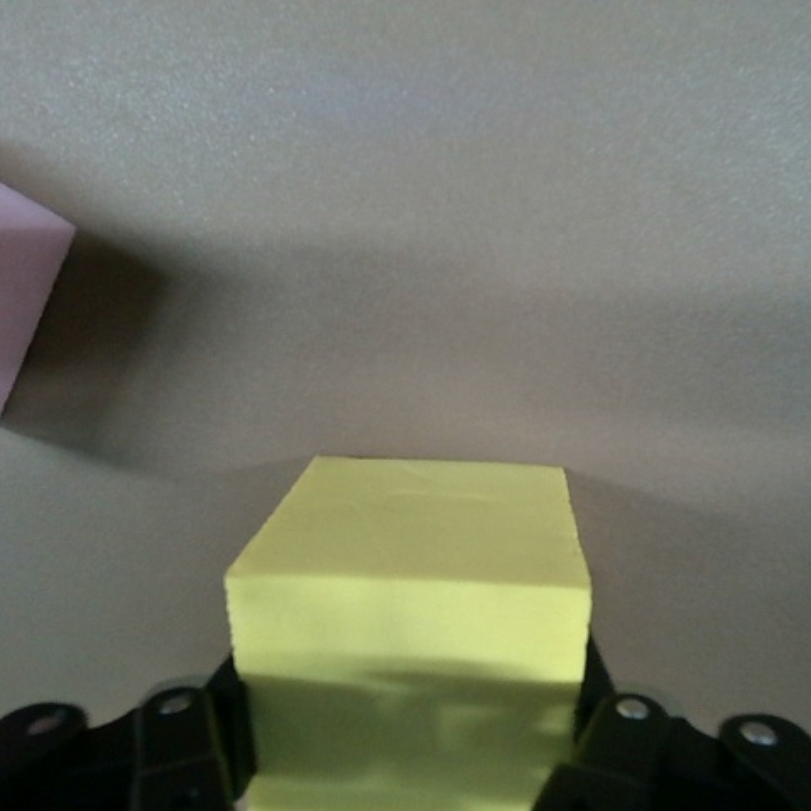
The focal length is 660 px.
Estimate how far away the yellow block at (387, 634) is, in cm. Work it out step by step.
True span ≈ 6.4 cm
Edges: (232, 634), (587, 634)
Span in the image = 587 - 232 = 355 px
Distance = focal length · true span / span in the image = 660 · 6.4 / 355 = 11.9 cm
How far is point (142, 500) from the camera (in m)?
0.175
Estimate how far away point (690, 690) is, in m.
0.182
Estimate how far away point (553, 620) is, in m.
0.115
